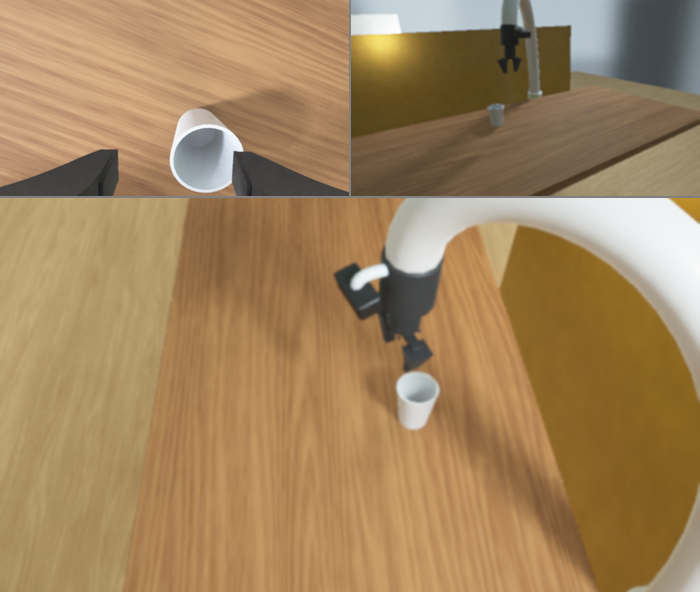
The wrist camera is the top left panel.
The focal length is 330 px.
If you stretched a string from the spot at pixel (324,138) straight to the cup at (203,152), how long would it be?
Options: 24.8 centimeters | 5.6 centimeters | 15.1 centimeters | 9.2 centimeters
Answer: 15.1 centimeters
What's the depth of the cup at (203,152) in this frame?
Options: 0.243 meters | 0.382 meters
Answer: 0.382 meters
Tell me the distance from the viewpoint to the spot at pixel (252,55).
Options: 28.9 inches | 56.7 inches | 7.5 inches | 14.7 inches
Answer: 14.7 inches
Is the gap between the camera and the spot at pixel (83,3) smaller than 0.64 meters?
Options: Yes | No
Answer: Yes
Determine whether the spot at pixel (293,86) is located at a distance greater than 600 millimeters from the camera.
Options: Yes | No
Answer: No
